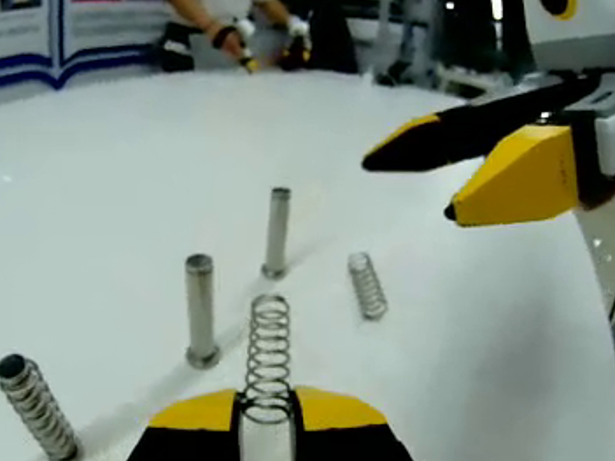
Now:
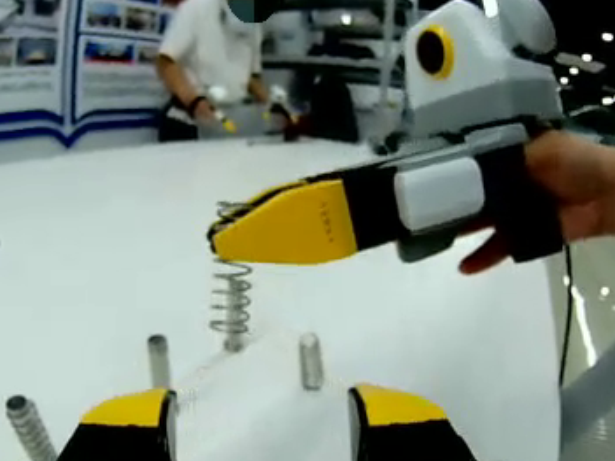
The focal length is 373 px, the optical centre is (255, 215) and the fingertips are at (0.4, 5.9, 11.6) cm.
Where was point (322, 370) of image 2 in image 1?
[382, 296]
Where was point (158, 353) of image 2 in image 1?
[199, 277]
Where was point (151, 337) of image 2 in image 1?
[189, 258]
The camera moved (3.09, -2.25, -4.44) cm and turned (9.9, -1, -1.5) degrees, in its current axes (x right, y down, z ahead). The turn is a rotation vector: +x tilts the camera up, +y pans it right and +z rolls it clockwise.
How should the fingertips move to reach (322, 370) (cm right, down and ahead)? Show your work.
Same point in image 1: (382, 296)
Lens distortion: noticeable, but triangulation still works here
With the camera's turn undone = (382, 296) rotated by (-9.9, 1, 1.5) degrees = (394, 371)
Shift in x = 394 - 322 = 72 px
Pixels from centre = 394 - 255 = 139 px
Depth = (focal length × move right - pixels from centre × move ahead) / shift = (373 × 3.09 - 139 × (-4.44)) / 72 = (1152.57 - (-617.16)) / 72 = 1769.73 / 72 = 24.6 cm
Right of the camera ≈ 4.8 cm
Down from the camera ≈ 11.0 cm
Offset = (right, down, depth) - fingertips = (4.8, 11.0, 24.6) - (0.4, 5.9, 11.6) = (4.4, 5.1, 13.0) cm
Between the fingers? no
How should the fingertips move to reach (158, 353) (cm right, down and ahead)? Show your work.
Same point in image 1: (199, 277)
Lens distortion: too large to triangulate
Depth ≈ 18.5 cm
Right of the camera ≈ -5.2 cm
Down from the camera ≈ 7.4 cm
Offset = (right, down, depth) - fingertips = (-5.2, 7.4, 18.5) - (0.4, 5.9, 11.6) = (-5.6, 1.5, 6.9) cm
Between the fingers? no
